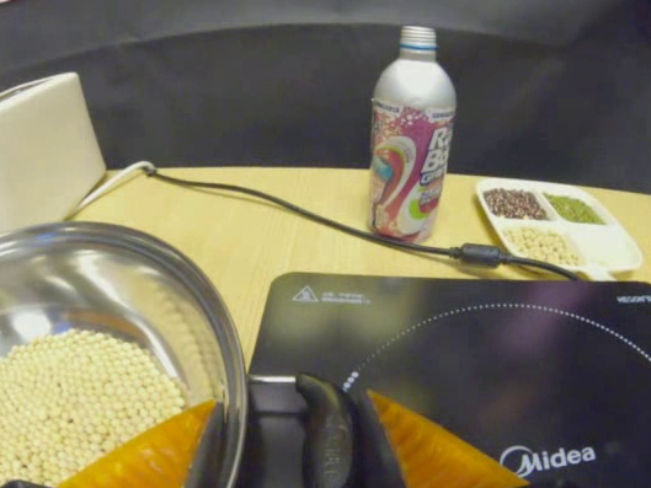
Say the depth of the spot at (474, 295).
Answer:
21.5 cm
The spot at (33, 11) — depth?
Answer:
37.8 cm
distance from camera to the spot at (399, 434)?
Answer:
11.1 cm
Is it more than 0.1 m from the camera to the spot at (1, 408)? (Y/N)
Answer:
Y
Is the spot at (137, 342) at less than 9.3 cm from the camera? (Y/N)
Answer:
N
